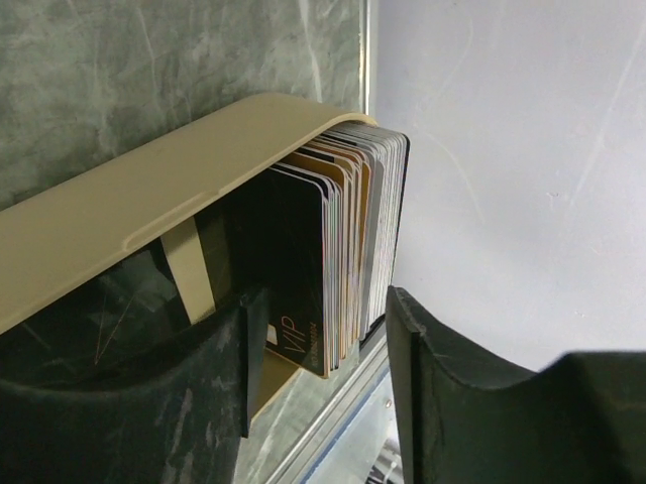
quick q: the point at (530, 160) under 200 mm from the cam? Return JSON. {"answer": false}
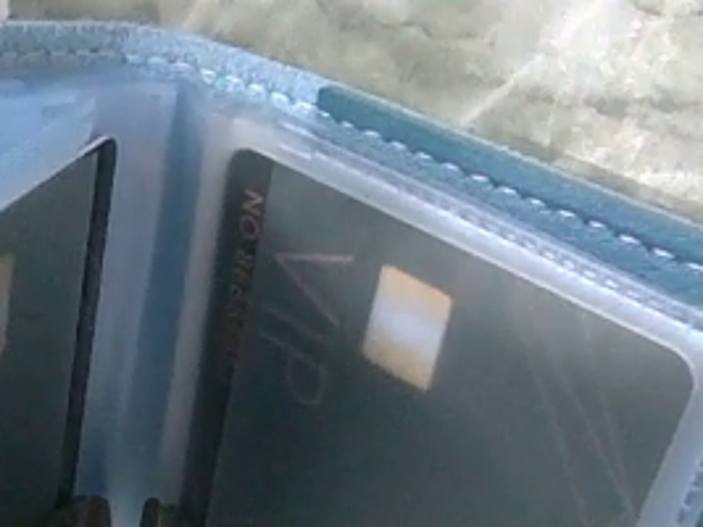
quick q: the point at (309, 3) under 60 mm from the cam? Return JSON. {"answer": false}
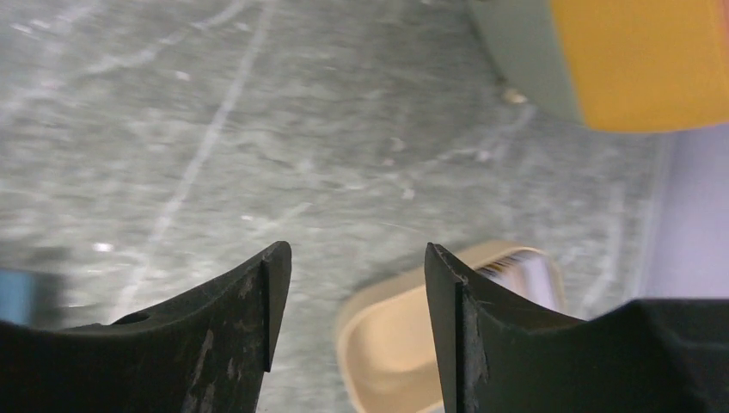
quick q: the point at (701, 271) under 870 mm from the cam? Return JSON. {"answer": true}
